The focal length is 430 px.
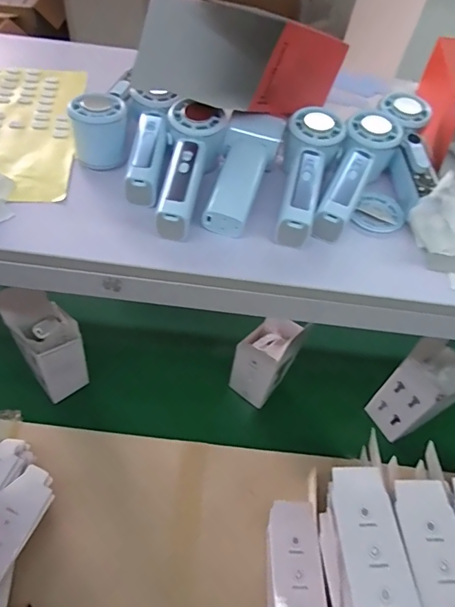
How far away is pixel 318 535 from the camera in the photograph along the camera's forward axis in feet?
2.085

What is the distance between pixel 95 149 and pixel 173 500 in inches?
20.94

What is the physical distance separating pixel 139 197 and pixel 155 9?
156 mm

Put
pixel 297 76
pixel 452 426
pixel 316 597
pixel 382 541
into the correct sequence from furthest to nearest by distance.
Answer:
pixel 452 426, pixel 316 597, pixel 382 541, pixel 297 76

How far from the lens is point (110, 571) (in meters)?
0.630

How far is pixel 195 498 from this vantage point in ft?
2.273

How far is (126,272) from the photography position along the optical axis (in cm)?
39.1

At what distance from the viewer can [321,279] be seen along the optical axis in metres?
0.415

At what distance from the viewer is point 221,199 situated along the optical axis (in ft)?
1.323

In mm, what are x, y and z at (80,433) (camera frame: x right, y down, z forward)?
(-251, 221, 739)

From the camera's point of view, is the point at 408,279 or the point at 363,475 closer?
the point at 408,279

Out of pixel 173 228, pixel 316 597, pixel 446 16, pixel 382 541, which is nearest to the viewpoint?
pixel 173 228

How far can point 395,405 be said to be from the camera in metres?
0.757

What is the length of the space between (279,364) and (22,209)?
17.46 inches

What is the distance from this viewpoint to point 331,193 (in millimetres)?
417

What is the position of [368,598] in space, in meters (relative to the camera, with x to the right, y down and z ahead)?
(0.148, 0.311, 0.487)

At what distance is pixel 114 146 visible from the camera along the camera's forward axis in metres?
0.437

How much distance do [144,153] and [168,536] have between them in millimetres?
556

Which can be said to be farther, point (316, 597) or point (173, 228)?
point (316, 597)

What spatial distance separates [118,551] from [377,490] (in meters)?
0.378

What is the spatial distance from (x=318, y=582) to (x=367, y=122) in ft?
1.905

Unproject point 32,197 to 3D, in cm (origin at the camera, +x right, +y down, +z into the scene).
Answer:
(-19.4, -10.6, 41.4)

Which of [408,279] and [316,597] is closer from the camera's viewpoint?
[408,279]
